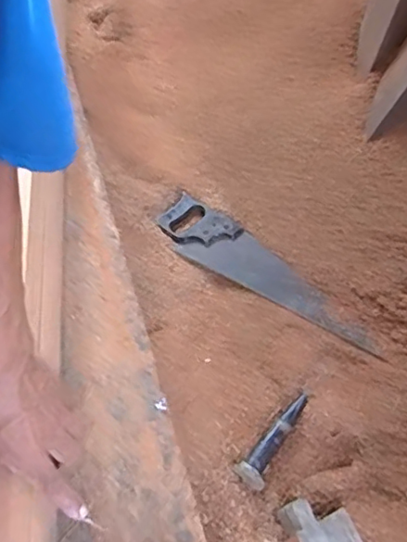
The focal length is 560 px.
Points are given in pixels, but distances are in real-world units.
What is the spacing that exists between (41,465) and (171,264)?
50.5 cm

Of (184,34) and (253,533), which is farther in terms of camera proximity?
(184,34)

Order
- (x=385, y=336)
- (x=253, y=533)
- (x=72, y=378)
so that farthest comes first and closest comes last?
(x=385, y=336)
(x=253, y=533)
(x=72, y=378)

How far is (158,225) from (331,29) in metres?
0.491

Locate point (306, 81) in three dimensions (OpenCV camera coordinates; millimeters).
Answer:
(193, -354, 1016)

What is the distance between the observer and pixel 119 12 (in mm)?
1319

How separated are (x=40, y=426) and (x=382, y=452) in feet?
1.731

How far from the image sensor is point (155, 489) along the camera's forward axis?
0.607m

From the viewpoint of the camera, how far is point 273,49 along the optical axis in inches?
42.11

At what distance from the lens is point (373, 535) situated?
0.809 meters

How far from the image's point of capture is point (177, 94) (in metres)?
1.140

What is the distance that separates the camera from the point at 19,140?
37.3cm

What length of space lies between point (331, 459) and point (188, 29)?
920 mm

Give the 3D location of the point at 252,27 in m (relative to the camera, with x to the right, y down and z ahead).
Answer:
(0.101, -0.501, 1.110)

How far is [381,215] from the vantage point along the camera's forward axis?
883 mm

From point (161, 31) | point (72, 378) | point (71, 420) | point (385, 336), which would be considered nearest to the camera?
point (71, 420)

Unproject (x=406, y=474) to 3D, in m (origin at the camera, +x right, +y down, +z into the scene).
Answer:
(0.291, 0.289, 0.819)

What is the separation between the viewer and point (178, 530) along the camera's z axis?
58.7cm

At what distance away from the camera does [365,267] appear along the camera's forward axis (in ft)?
2.923

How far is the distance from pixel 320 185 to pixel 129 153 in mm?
350

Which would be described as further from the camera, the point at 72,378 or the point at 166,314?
the point at 166,314

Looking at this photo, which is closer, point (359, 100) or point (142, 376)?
point (142, 376)

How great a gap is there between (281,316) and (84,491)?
438 mm
